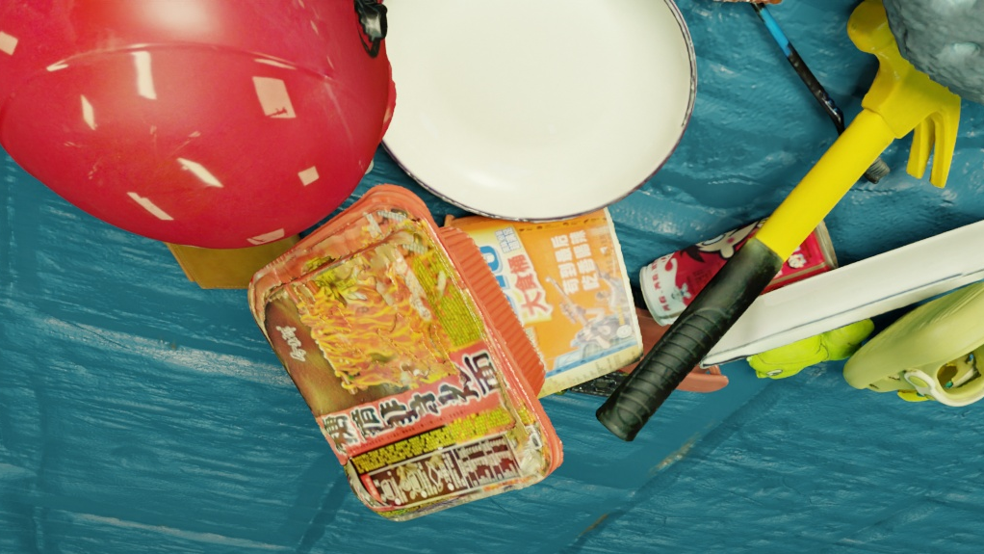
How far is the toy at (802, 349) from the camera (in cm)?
76.0
